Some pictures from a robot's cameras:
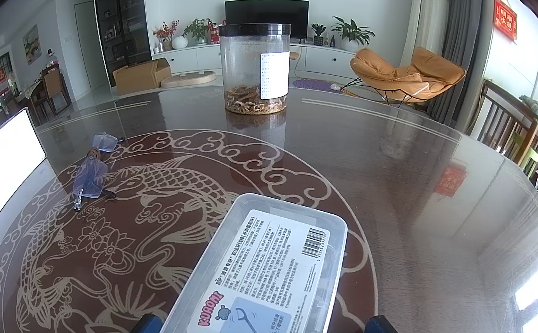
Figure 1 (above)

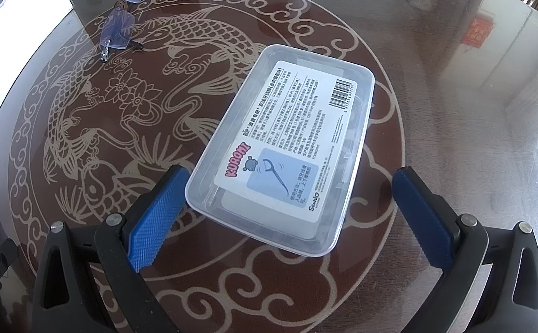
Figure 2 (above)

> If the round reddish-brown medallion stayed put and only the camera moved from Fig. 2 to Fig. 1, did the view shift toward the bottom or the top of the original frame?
the top
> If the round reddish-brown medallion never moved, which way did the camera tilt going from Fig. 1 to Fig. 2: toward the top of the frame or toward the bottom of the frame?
toward the bottom of the frame
